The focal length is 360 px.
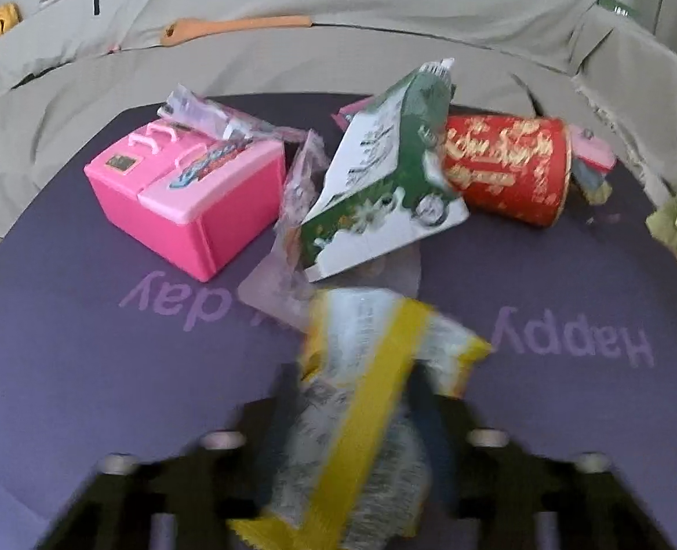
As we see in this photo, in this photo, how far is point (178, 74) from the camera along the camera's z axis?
0.507m

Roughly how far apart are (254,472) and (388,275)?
12.2 centimetres

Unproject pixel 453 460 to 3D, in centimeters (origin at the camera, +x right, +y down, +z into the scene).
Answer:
(2.5, 4.1, 6.9)

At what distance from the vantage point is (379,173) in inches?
5.59

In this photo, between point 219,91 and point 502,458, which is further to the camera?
point 219,91

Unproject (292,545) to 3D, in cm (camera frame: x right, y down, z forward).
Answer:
(-1.4, 7.7, 8.0)

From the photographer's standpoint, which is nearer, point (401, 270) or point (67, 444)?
point (67, 444)

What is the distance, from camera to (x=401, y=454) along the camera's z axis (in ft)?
0.318

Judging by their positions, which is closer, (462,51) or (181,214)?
(181,214)

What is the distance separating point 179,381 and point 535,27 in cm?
97.8

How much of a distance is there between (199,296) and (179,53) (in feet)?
2.376

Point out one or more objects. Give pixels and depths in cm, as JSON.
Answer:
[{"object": "pink toy box", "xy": [182, 203], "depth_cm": 14.2}, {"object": "yellow-and-white wrapper", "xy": [361, 440], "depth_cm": 9.4}, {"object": "green-and-white carton", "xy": [385, 191], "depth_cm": 13.8}]

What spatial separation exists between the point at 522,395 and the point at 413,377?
0.062 m

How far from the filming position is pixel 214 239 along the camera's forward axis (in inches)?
6.30

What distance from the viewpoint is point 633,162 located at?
388mm

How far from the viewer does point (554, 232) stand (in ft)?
0.666

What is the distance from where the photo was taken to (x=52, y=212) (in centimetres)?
21.4

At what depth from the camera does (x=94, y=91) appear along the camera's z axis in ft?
1.857
